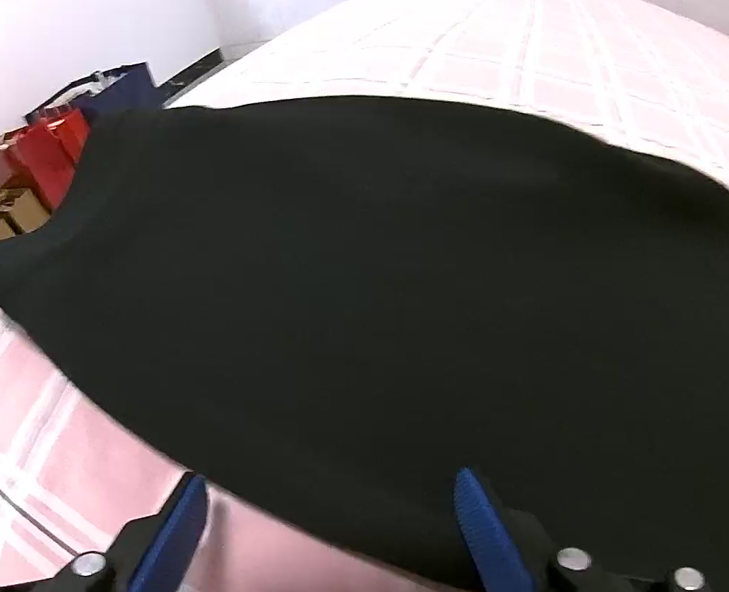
What distance separates the surface at (68, 102) from the camera?
Answer: It's roughly 115.2 cm from the lens.
In this picture, how far from the camera is the pink plaid bed near (85, 466)? If something is missing from the image, reply 'n/a'.
Answer: The depth is 12.6 cm.
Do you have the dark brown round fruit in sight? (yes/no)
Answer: no
The surface at (369, 188) — depth?
Answer: Roughly 19.9 cm.
